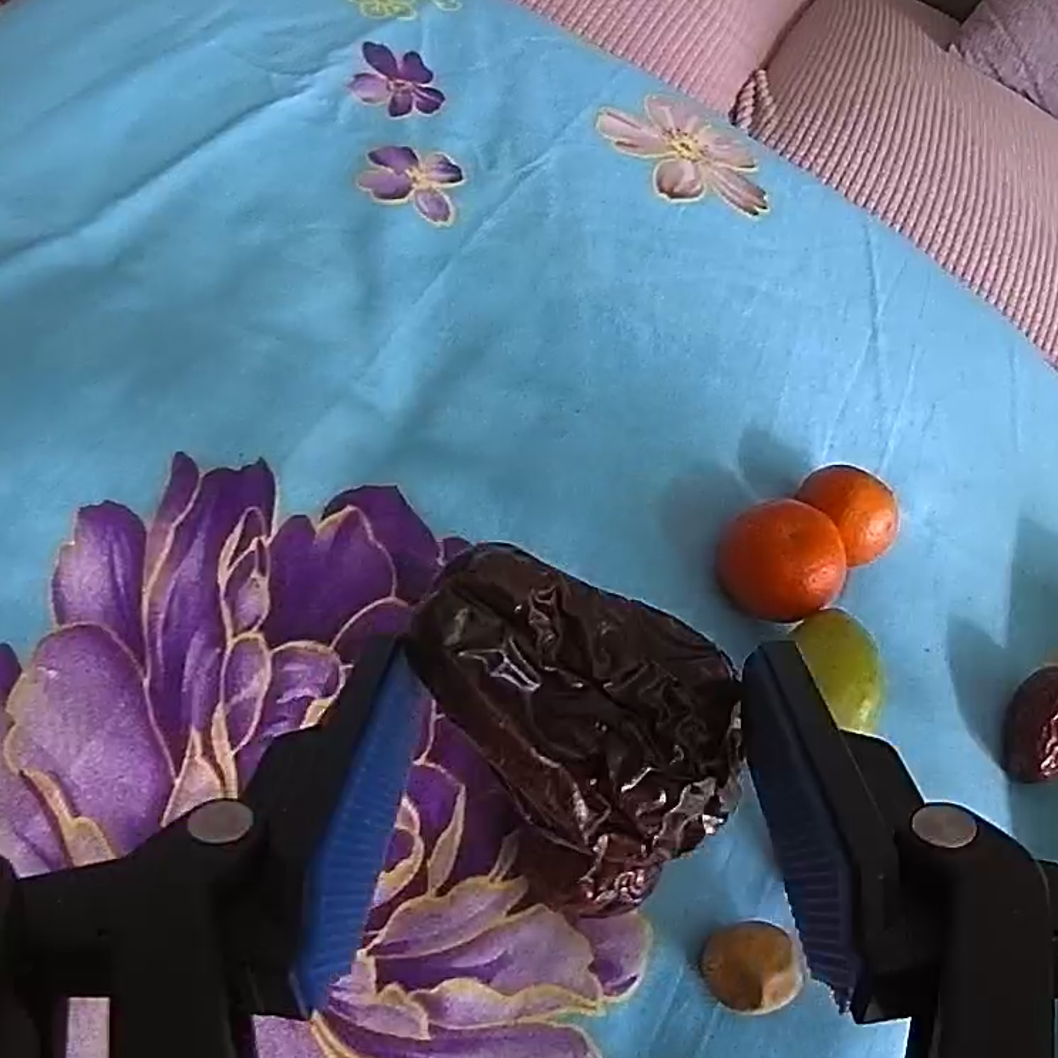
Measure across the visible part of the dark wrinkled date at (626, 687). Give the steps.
Physical size ≈ 3.5 cm
Edge pixels: (488, 761), (711, 643)
Size in the image = √((711 - 488)² + (761 - 643)²) = 252 px
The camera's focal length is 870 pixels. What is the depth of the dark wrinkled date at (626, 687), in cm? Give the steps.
Depth = focal length · physical size / size in the image = 870 · 3.5 / 252 = 12.1 cm
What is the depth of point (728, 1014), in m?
0.18
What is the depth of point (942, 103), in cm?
57.6
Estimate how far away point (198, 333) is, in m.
0.24
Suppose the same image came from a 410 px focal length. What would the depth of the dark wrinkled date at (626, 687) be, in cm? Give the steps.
Depth = focal length · physical size / size in the image = 410 · 3.5 / 252 = 5.7 cm
